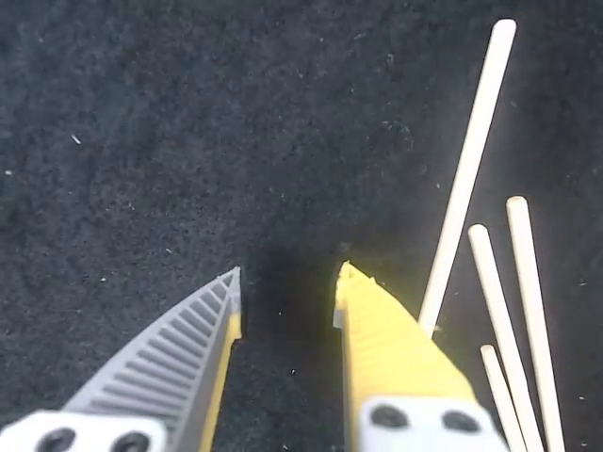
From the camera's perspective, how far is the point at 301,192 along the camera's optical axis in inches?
5.27

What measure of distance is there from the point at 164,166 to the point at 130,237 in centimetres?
2.6

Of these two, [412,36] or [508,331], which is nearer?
[412,36]

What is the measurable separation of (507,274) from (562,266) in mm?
19

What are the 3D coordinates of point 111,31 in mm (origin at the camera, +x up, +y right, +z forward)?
(53, -50, 121)

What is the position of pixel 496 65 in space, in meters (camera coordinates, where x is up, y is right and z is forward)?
(0.045, 0.059, 0.125)

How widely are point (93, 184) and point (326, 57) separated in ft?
0.260

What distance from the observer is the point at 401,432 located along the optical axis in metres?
0.071

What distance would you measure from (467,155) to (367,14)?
51 millimetres

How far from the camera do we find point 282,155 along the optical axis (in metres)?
0.131

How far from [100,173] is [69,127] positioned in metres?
0.016

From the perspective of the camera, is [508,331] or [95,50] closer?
[95,50]

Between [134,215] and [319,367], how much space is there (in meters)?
0.081

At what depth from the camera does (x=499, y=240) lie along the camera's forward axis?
0.141 m

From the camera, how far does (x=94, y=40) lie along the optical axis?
12.1cm

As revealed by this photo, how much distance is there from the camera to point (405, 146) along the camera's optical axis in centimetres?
13.2

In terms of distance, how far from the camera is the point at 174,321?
0.102 metres

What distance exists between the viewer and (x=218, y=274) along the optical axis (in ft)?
0.458

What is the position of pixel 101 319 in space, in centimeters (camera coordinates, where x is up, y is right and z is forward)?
(-3.3, -6.3, 14.2)

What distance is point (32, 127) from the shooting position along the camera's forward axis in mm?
126

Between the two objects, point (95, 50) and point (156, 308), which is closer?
point (95, 50)
